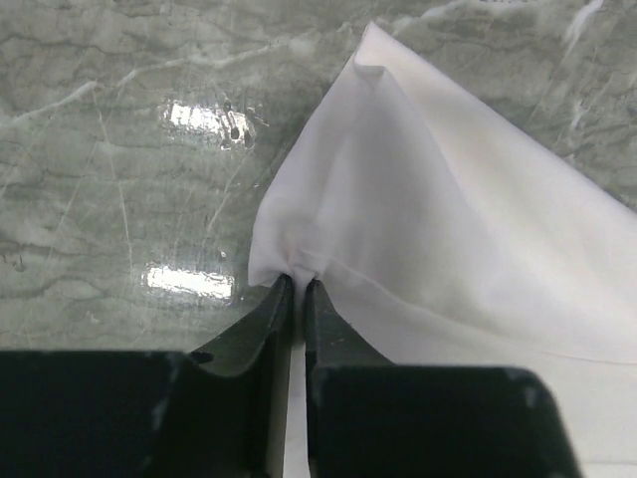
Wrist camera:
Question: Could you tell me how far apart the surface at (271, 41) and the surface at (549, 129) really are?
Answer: 10.8 cm

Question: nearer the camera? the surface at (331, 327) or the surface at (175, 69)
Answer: the surface at (331, 327)

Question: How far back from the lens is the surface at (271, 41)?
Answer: 13.2 cm

